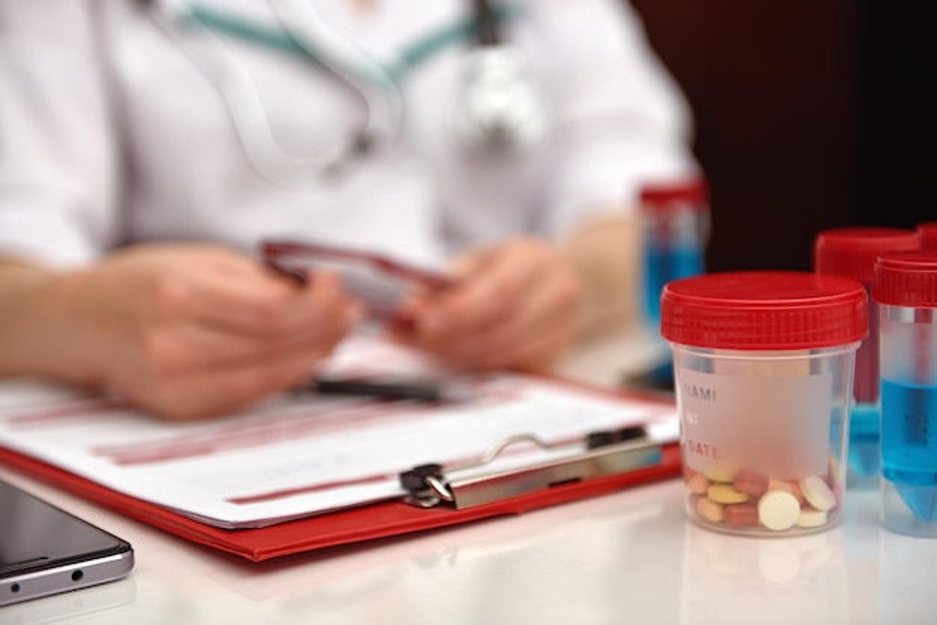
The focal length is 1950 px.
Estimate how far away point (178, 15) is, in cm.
104.8
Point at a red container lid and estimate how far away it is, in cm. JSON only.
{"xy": [764, 310], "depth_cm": 62.5}
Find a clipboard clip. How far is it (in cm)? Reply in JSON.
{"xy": [532, 476], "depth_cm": 69.2}
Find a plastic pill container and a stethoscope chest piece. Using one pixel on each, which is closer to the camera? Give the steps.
Plastic pill container: pixel (765, 396), depth ≈ 63.6 cm
Stethoscope chest piece: pixel (500, 102), depth ≈ 110.0 cm
Comparison: 63.6 < 110.0
Answer: plastic pill container
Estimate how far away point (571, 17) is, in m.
1.222
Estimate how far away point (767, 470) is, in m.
0.640
